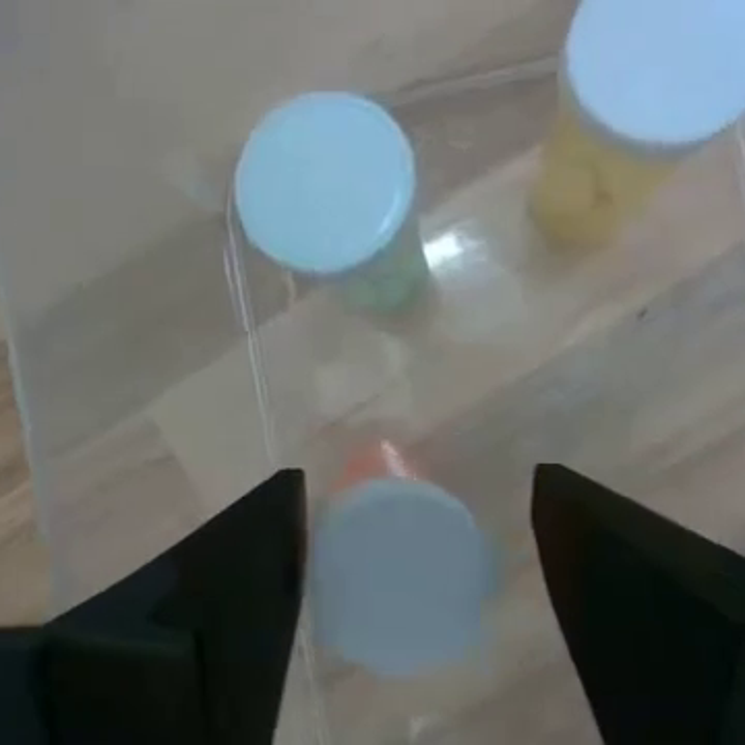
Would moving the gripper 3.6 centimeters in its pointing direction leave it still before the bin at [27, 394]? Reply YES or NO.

YES

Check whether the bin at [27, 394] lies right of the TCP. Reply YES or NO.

NO

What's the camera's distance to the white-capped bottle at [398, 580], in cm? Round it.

approx. 12 centimeters

